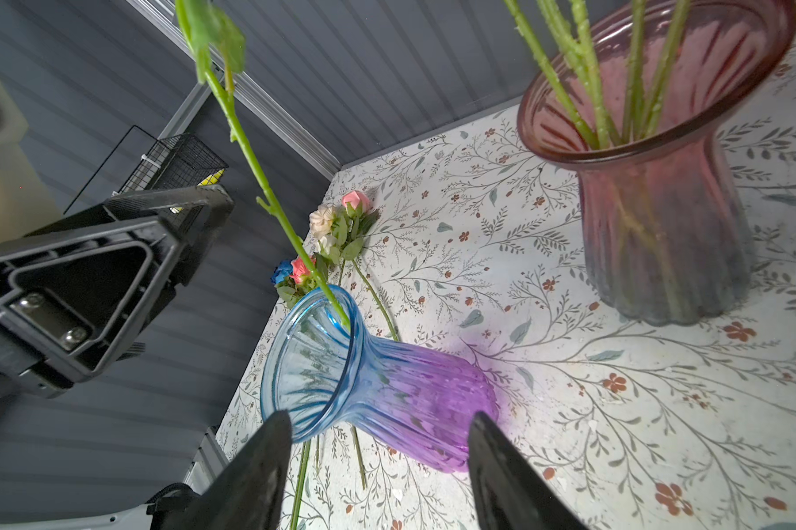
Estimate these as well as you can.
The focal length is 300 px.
Need the vertical delta between the gripper's pointing axis and the red vase in end-effector coordinates.
up: 1.7 cm
Determine the left-right offset of the red vase from the fingertips.
[A] right: 17.7 cm
[B] left: 17.7 cm
[A]
Advance the TCP 6.3 cm along its approach direction: would it remain short of the red vase?
[A] No
[B] Yes
[B]
